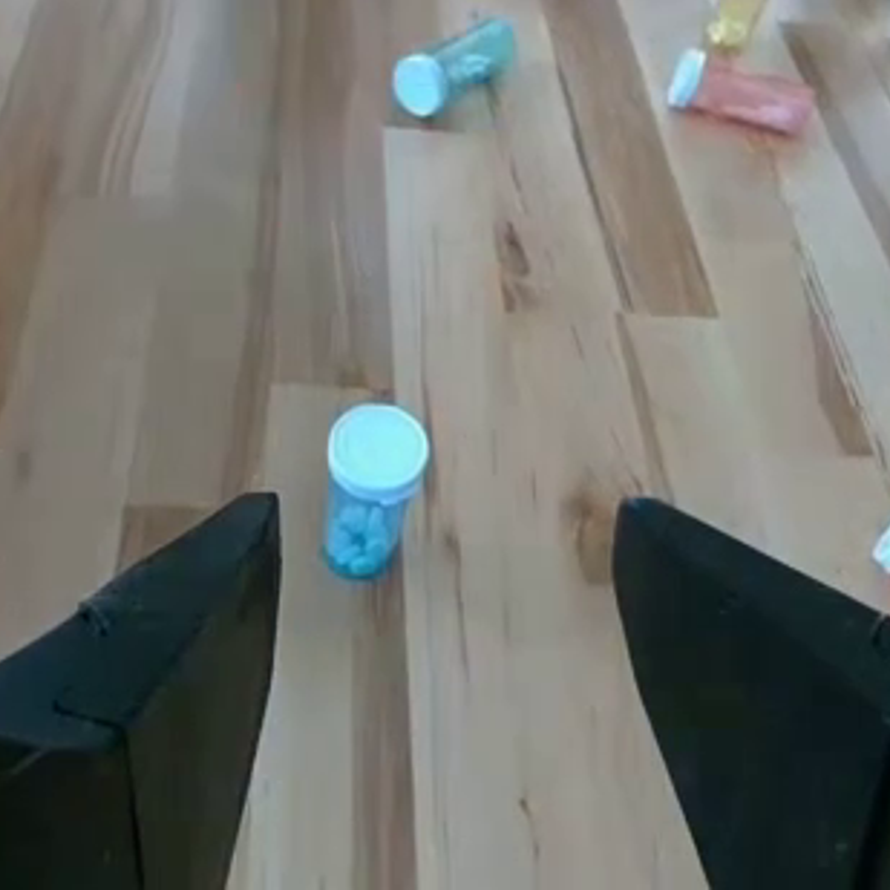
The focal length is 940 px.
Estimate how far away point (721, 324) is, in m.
0.36
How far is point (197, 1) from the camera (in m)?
0.45
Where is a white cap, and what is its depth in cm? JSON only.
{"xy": [378, 433], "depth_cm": 24.5}
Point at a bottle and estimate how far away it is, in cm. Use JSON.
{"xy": [756, 99], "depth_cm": 43.8}
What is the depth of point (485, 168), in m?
0.40
